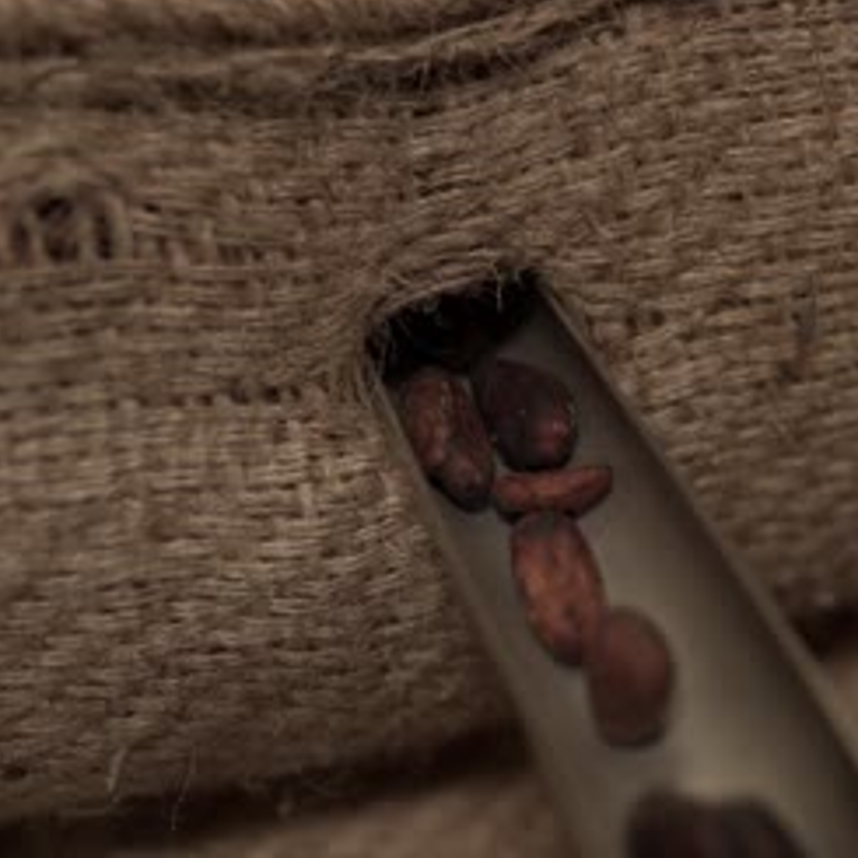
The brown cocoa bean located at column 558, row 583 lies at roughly 15.6 inches from the camera.
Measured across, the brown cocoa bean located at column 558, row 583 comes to 0.4 inches.
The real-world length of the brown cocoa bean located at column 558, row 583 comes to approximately 0.8 inches.
